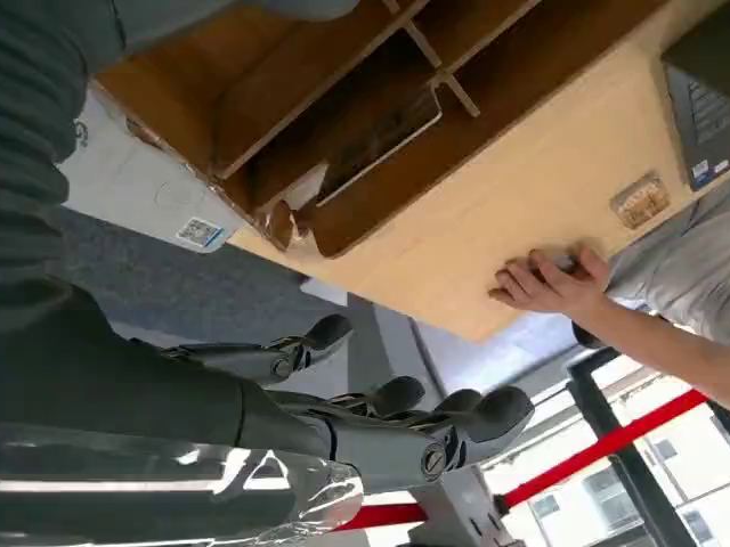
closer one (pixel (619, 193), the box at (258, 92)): box at (258, 92)
